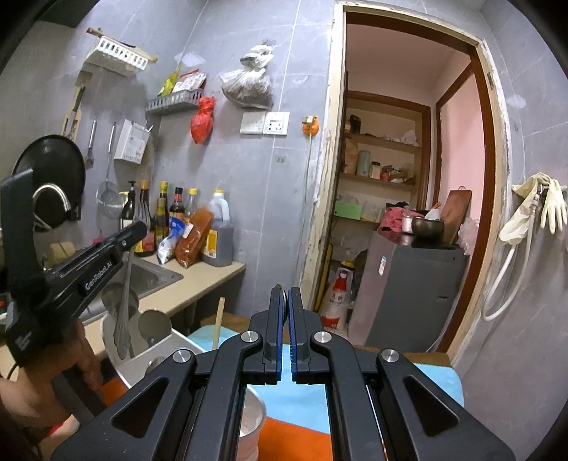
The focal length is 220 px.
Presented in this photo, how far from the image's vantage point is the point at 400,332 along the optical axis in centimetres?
101.4

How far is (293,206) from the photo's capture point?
71.5cm

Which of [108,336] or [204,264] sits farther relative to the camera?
[204,264]

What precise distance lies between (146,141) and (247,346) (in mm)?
938

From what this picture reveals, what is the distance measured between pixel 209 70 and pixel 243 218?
0.69 metres

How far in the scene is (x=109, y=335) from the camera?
5.87 inches

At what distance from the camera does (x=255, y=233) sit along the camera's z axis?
0.76 metres

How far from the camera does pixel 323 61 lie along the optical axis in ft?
1.97

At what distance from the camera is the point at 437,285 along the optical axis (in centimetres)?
94.2

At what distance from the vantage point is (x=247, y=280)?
79.6 centimetres

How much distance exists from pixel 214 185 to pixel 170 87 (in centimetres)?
49.7

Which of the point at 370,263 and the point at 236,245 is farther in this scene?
the point at 370,263

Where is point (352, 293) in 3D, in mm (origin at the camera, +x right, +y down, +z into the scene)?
(562, 453, 1651)

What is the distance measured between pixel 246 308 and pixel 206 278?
27.2cm

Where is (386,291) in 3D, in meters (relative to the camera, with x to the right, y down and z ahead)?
(0.533, 0.280, 1.005)

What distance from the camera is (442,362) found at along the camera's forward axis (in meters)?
0.28

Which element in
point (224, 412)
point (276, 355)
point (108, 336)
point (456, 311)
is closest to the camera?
point (224, 412)

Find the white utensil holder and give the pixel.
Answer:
(167, 349)
